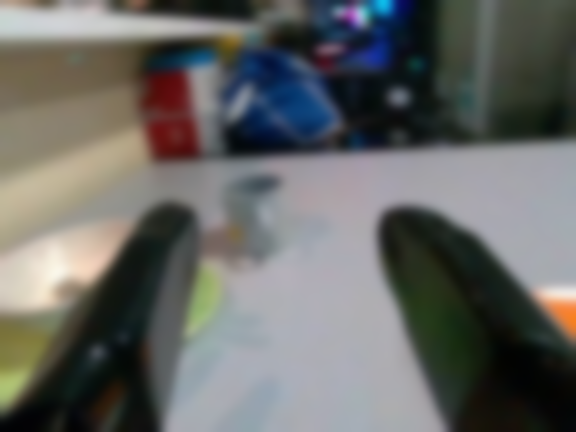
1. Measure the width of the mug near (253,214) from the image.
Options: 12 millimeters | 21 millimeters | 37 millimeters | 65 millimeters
65 millimeters
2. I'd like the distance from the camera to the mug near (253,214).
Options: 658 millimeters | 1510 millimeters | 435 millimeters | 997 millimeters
435 millimeters
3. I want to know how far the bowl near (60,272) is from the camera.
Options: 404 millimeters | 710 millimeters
404 millimeters
